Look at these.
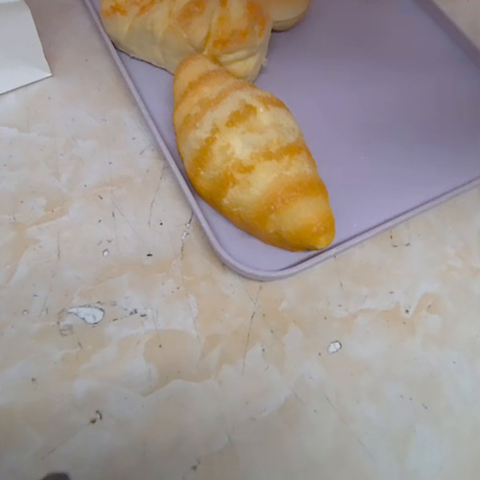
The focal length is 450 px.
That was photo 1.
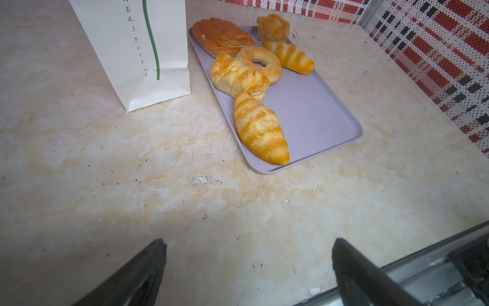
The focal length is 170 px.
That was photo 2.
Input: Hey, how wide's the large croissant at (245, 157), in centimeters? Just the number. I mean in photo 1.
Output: 6.6
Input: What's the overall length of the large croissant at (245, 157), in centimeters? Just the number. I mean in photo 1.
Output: 12.7
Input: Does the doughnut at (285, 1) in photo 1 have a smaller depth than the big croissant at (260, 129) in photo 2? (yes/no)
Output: no
